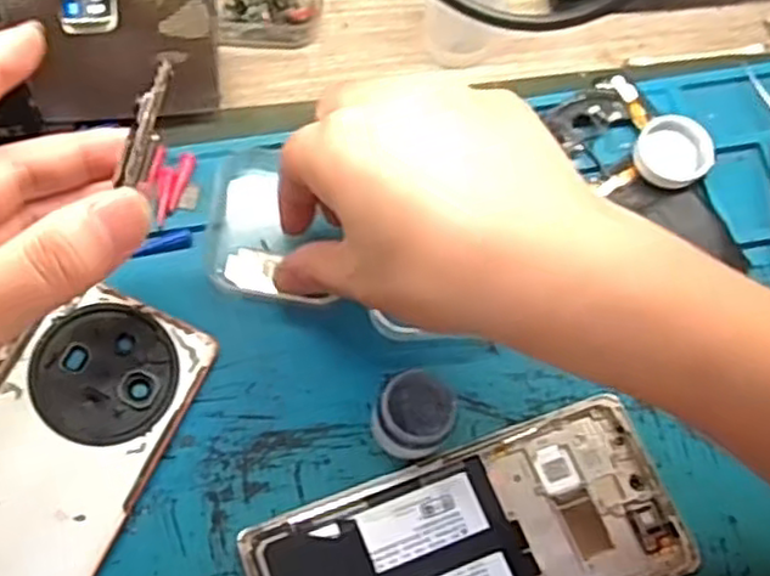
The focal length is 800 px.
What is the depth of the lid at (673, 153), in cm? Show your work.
Endpoints: (631, 153), (715, 153)
Physical span ≈ 3.7 cm
Span in the image = 715 − 631 = 84 px
Distance = focal length × physical span ÷ span in the image = 800 × 3.7 ÷ 84 = 35.2 cm
